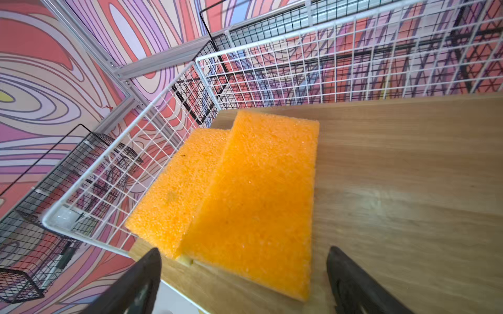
In camera coordinates, the orange sponge at (249, 234) has a depth of eleven centimetres.
